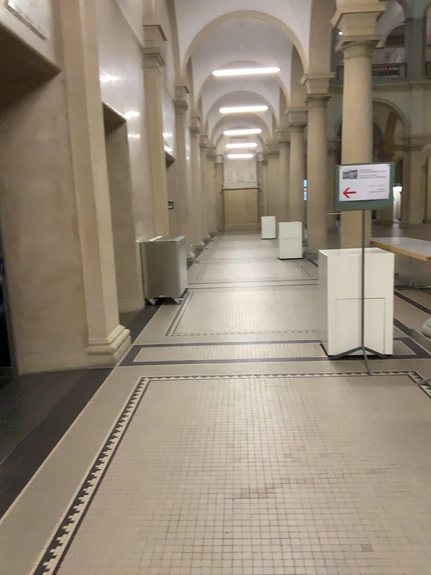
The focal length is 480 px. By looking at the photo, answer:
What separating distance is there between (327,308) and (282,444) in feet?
6.17

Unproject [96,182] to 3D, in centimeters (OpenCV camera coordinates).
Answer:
(-112, -97, 448)

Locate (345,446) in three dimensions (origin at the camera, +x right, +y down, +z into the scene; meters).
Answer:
(0.79, 0.98, 2.92)

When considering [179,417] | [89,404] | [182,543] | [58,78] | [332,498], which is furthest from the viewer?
[58,78]

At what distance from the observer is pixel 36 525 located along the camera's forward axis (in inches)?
91.3

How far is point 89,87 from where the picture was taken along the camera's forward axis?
14.4 feet

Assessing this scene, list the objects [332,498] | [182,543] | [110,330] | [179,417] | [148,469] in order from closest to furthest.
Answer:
[182,543] < [332,498] < [148,469] < [179,417] < [110,330]

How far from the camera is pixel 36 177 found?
14.2ft

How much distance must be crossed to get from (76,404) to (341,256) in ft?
8.75

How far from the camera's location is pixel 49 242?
14.5 feet

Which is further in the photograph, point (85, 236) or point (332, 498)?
point (85, 236)

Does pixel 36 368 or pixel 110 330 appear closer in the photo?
pixel 36 368

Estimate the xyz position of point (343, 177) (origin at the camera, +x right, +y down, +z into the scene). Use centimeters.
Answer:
(112, -95, 422)

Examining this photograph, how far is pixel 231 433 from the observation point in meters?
3.16

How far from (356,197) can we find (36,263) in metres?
2.95

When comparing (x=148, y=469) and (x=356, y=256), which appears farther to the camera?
(x=356, y=256)

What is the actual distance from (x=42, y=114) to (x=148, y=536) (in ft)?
11.8

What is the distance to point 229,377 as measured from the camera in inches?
166

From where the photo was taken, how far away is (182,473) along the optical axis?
271cm

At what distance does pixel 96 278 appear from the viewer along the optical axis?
4668 millimetres

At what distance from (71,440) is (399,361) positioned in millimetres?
2961

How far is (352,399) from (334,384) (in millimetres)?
349

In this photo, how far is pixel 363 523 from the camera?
7.35ft
